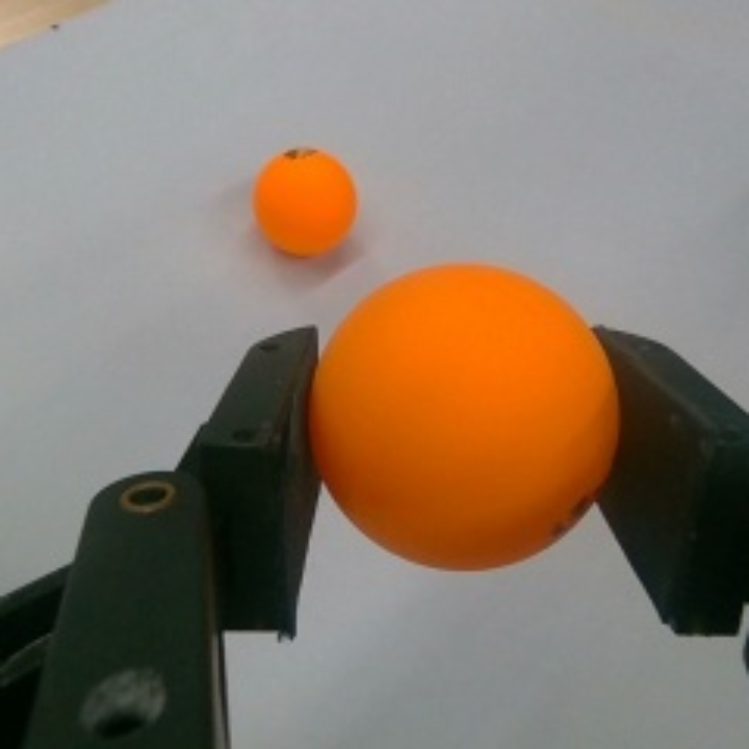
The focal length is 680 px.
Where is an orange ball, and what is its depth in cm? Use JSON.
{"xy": [304, 201], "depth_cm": 24.9}
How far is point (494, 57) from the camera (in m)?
0.35
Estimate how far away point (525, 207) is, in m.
0.31
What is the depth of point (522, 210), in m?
0.31
